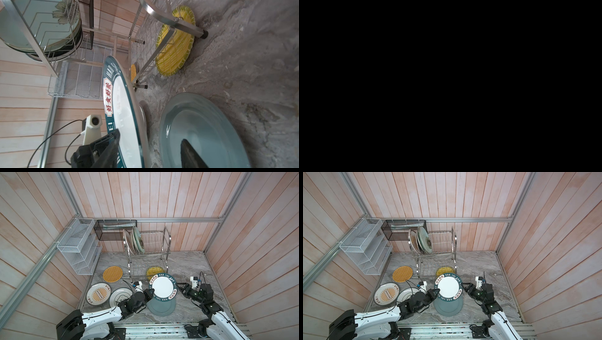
- Along the viewing direction, how far away is the grey-blue plate located at [212, 122]? [m]
- 0.191 m
- I need to line up with the grey-blue plate located at [212, 122]. How far sideways? [m]
- Right by 0.112 m
